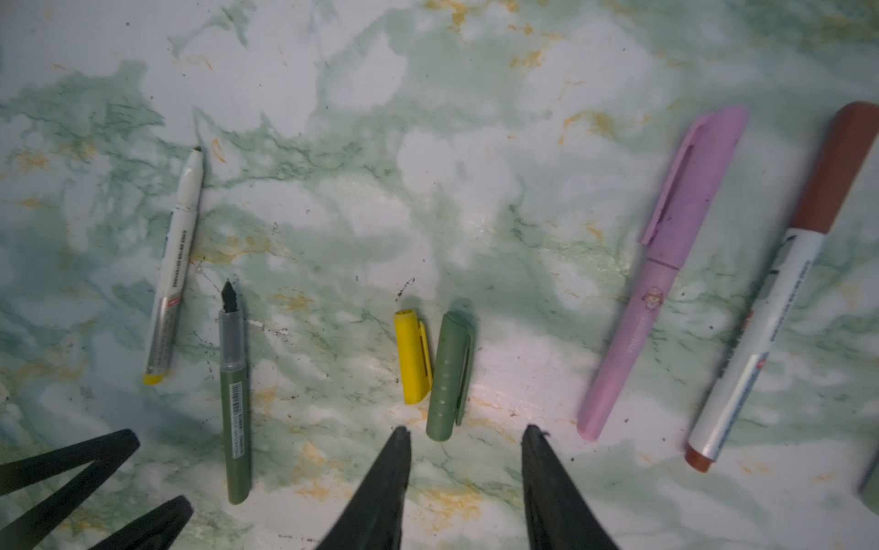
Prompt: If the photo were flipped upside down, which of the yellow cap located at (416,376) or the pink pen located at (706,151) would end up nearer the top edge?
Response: The yellow cap.

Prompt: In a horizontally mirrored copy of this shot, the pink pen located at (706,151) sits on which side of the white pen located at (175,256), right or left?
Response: Left.

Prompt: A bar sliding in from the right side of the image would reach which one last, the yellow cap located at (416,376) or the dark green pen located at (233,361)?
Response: The dark green pen.

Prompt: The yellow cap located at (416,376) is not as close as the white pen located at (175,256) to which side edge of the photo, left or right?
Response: Left.

